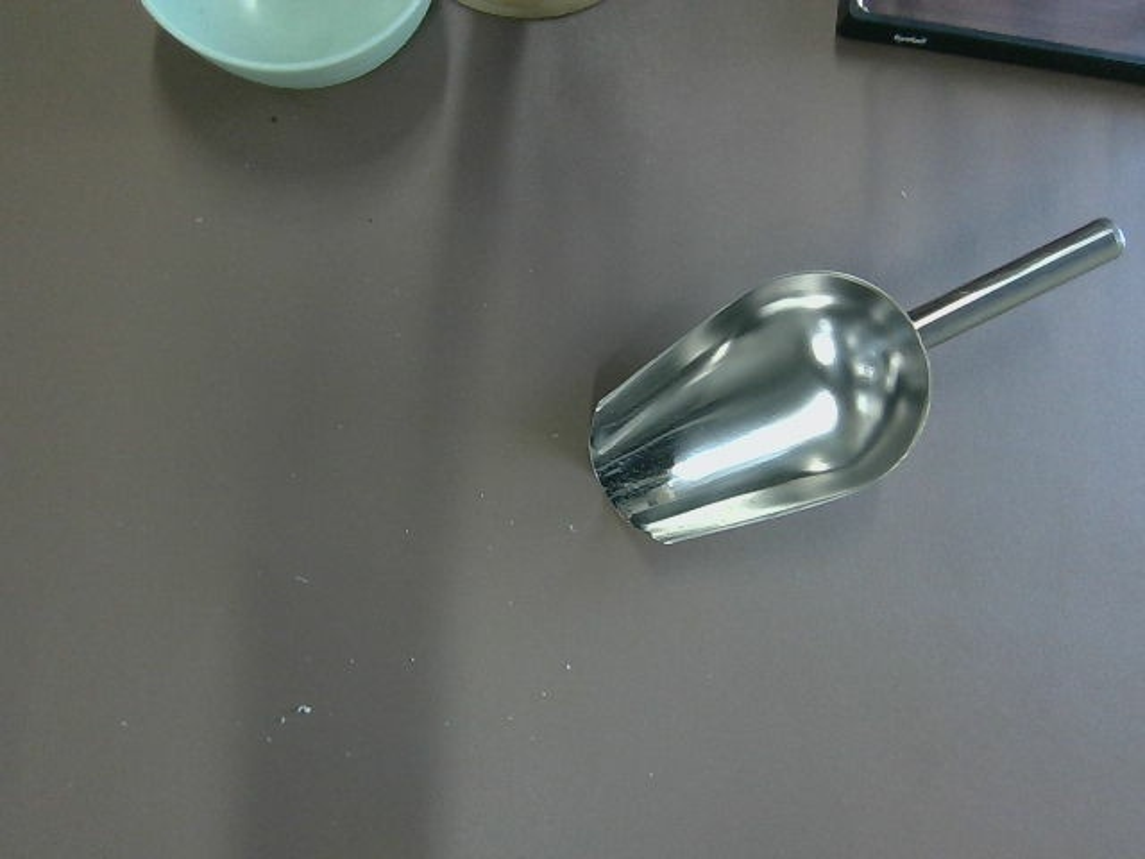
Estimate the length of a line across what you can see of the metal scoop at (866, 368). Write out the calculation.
Real size ≈ 8.5 cm
Opposite edges: (807, 274), (913, 442)
Size in the image = √((913 − 807)² + (442 − 274)²) = 199 px
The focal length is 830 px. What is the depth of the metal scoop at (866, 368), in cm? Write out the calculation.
Distance = focal length × real size / size in the image = 830 × 8.5 / 199 = 35.5 cm
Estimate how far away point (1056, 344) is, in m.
0.394
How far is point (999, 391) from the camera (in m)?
0.391
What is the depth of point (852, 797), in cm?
37.6
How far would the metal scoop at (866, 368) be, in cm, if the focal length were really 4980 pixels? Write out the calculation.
Distance = focal length × real size / size in the image = 4980 × 8.5 / 199 = 212.7 cm
